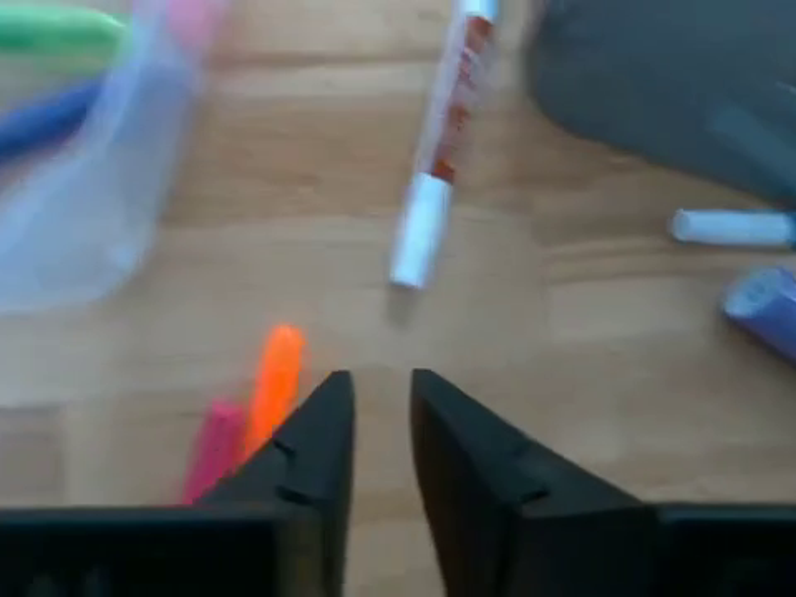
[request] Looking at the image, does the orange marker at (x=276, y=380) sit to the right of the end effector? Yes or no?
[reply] no
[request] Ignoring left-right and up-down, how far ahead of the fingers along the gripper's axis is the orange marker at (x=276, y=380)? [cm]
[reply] around 3.4 cm
